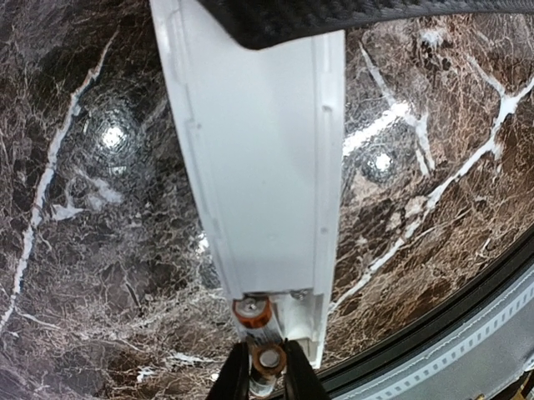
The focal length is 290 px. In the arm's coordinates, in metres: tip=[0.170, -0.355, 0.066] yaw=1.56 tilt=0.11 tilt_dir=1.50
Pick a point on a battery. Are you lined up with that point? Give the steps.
Battery: at (253, 312)
Spot straight below the gripper: (254, 267)
Offset right in the picture ≈ -0.004 m
Offset up in the picture ≈ 0.031 m (measured in the arm's xy plane; from this camera angle, the point appears below the landing spot)
Picture right, in the arm's axes = (cos(yaw), sin(yaw)) = (cos(1.56), sin(1.56)) = (0.011, 1.000)
Picture up, in the arm's axes = (-sin(yaw), cos(yaw)) = (-1.000, 0.011)
Move = offset right × picture right + offset up × picture up = -0.004 × (0.011, 1.000) + 0.031 × (-1.000, 0.011) = (-0.031, -0.004) m
New position = tip + move = (0.170, -0.355) + (-0.031, -0.004) = (0.139, -0.359) m
Distance to move = √((-0.031)² + (-0.004)²) = 0.031 m
Lined up (within 0.02 m)? 0.031 ≥ 0.02, so no
